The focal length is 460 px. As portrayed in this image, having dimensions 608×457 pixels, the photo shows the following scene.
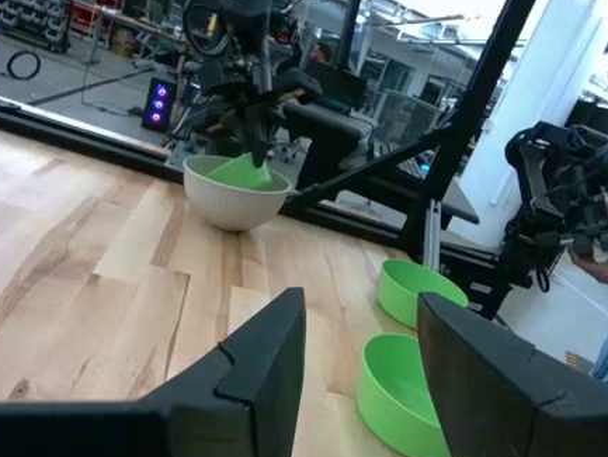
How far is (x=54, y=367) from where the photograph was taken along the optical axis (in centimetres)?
31.8

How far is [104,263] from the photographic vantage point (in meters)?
0.46

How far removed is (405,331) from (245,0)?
1.426 feet

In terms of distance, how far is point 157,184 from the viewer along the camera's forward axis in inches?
27.29

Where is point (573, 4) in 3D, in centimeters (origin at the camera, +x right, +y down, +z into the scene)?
(181.2, -150.1, 296.6)

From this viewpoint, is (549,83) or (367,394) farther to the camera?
(549,83)

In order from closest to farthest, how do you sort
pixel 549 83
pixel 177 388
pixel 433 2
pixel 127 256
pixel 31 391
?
pixel 177 388
pixel 31 391
pixel 127 256
pixel 549 83
pixel 433 2

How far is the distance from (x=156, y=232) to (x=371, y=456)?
35.9 cm

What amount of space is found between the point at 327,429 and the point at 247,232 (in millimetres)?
356

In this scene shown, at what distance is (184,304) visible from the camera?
1.463ft

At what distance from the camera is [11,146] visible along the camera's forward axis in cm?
62.6

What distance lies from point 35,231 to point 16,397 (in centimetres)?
22.0

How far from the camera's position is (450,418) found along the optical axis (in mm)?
85

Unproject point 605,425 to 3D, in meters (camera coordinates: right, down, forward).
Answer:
(0.031, 0.020, 0.045)

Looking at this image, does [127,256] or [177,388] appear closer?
[177,388]

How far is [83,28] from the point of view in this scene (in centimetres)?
392.9

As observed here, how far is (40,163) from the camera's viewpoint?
613mm

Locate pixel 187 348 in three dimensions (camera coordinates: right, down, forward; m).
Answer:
(-0.098, 0.101, 0.387)

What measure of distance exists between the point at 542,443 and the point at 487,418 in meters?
0.01

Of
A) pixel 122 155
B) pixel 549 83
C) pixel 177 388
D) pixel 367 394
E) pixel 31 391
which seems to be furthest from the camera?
pixel 549 83

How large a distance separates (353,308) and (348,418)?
198 millimetres

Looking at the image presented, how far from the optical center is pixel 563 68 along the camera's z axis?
10.054 feet

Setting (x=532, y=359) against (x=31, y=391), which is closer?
(x=532, y=359)
